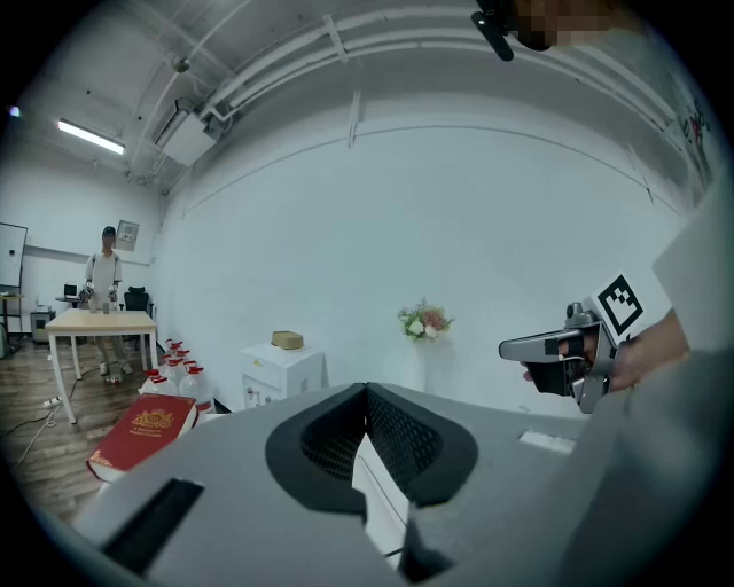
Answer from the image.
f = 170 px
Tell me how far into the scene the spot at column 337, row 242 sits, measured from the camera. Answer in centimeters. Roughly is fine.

91

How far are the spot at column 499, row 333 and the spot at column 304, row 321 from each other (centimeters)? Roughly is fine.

97

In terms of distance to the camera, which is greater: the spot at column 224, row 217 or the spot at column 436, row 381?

spot at column 224, row 217

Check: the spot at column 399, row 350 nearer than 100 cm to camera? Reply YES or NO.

YES

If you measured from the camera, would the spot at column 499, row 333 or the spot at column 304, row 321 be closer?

spot at column 499, row 333

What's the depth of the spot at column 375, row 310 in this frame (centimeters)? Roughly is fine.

82

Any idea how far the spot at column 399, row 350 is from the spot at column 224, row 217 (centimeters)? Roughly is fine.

192

